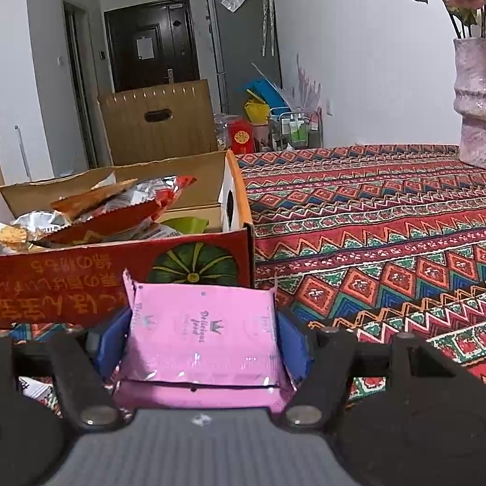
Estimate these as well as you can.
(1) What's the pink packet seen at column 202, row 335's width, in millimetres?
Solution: 54 mm.
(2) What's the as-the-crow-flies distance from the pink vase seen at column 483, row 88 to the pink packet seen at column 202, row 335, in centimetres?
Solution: 62.8 cm.
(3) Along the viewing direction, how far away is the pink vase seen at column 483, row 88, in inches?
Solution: 16.3 in.
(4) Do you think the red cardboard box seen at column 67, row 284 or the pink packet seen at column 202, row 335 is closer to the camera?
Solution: The pink packet.
